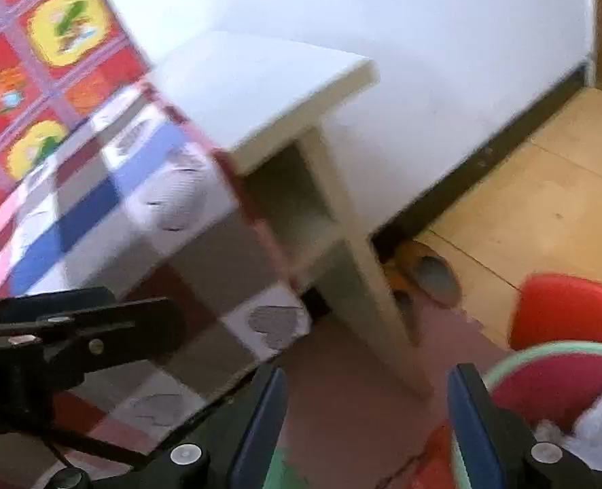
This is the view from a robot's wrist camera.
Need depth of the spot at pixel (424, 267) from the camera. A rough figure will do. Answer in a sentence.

The camera is separated from the spot at pixel (424, 267) by 994 mm.

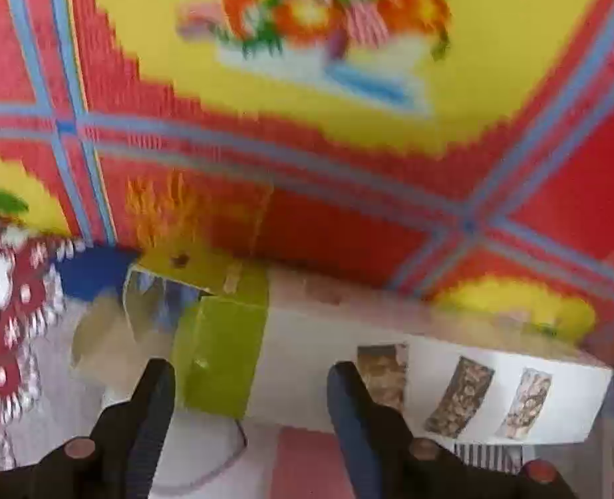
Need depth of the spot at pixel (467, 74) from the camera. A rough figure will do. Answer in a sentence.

The camera is separated from the spot at pixel (467, 74) by 90 mm.

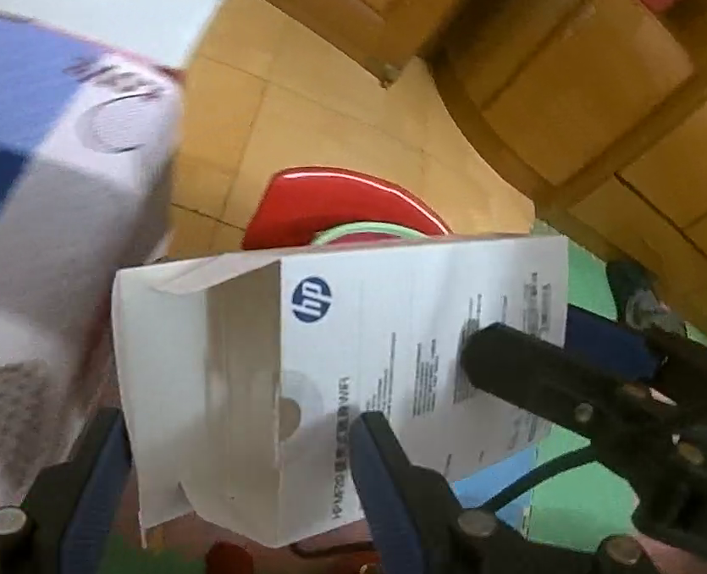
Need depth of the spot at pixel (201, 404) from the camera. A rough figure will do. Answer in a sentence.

The camera is separated from the spot at pixel (201, 404) by 122 mm.

